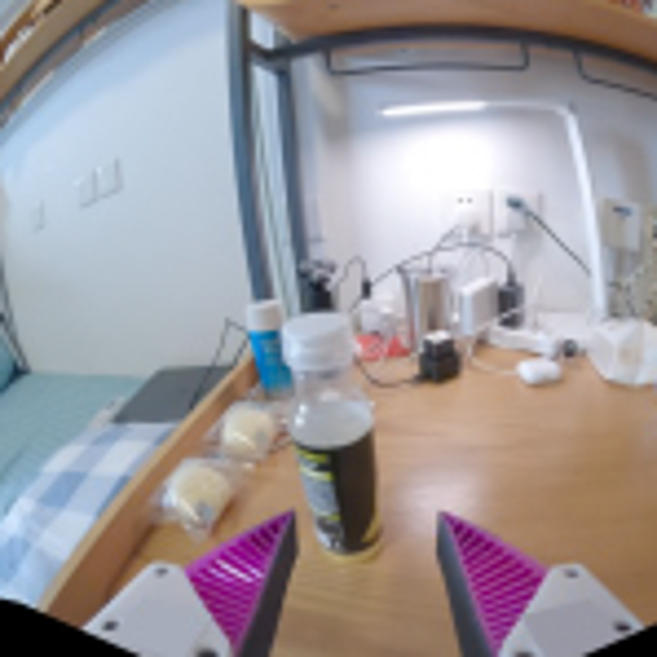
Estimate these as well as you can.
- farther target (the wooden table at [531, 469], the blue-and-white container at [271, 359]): the blue-and-white container
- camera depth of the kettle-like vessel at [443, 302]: 80.0 cm
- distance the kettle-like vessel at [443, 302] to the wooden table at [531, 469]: 43.8 cm
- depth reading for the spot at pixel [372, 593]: 31.2 cm
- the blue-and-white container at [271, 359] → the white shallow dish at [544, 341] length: 57.3 cm
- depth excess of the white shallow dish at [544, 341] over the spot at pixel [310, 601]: 43.0 cm
